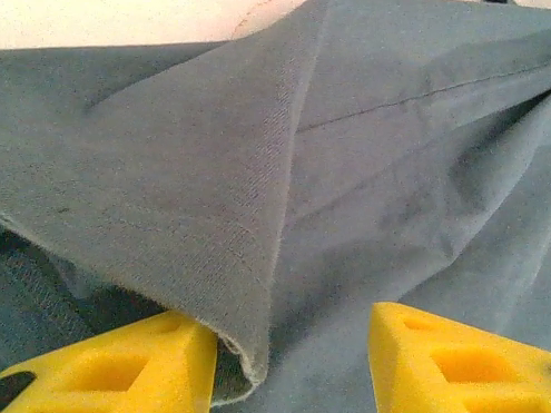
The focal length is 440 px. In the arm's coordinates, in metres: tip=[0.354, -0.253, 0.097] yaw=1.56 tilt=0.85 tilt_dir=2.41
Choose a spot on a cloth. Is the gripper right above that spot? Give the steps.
Cloth: pixel (432, 156)
Going straight down, the gripper lands at: (170, 290)
Gap right in the picture ~ 0.137 m
Gap up in the picture ~ 0.056 m
Picture right, in the arm's axes = (cos(yaw), sin(yaw)) = (cos(1.56), sin(1.56)) = (0.011, 1.000)
Picture up, in the arm's axes = (-sin(yaw), cos(yaw)) = (-1.000, 0.011)
Move = gap right * picture right + gap up * picture up = 0.137 * (0.011, 1.000) + 0.056 * (-1.000, 0.011) = (-0.054, 0.138) m
Target = tip + move = (0.354, -0.253) + (-0.054, 0.138) = (0.300, -0.115) m
Distance to move = sqrt((-0.054)**2 + 0.138**2) = 0.148 m
Lined up (within 0.02 m)? 0.148 >= 0.02, so no
